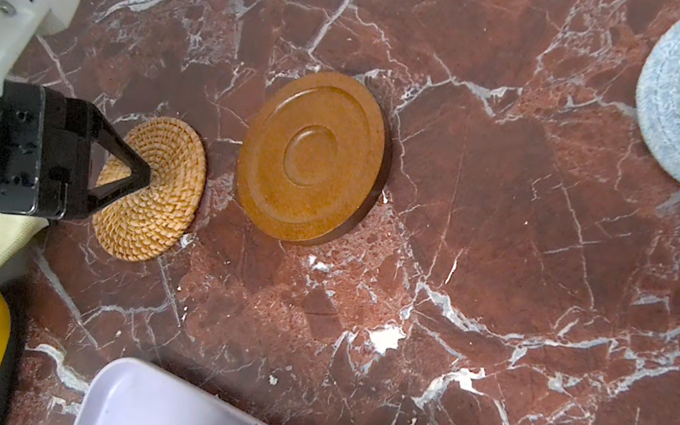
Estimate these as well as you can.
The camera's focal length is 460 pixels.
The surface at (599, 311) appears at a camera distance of 20 centimetres.
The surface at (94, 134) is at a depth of 32 centimetres.
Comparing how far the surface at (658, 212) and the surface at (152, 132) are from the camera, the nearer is the surface at (658, 212).
